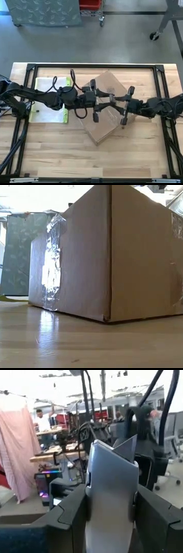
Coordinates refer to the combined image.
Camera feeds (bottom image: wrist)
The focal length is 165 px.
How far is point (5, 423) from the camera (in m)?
2.512
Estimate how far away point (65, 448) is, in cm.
202.8
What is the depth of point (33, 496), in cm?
288.1
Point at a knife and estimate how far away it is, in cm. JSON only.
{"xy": [111, 494], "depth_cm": 9.1}
